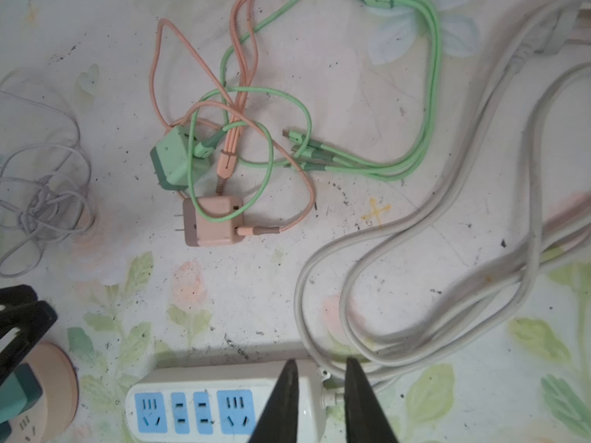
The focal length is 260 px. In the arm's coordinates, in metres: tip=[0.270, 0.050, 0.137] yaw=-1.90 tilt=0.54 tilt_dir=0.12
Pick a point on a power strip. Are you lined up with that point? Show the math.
Power strip: at (205, 405)
Going straight down, the gripper lands at: (362, 288)
Error right in the picture ≈ -0.133 m
Error up in the picture ≈ -0.097 m
Picture right, in the arm's axes = (cos(yaw), sin(yaw)) = (cos(-1.90), sin(-1.90)) = (-0.323, -0.946)
Picture up, in the arm's axes = (-sin(yaw), cos(yaw)) = (0.946, -0.323)
Move = error right × picture right + error up × picture up = -0.133 × (-0.323, -0.946) + (-0.097) × (0.946, -0.323) = (-0.049, 0.157) m
New position = tip + move = (0.270, 0.050) + (-0.049, 0.157) = (0.221, 0.207) m
Length of the move = √((-0.049)² + 0.157²) = 0.164 m
Lined up (within 0.02 m)? 0.164 ≥ 0.02, so no
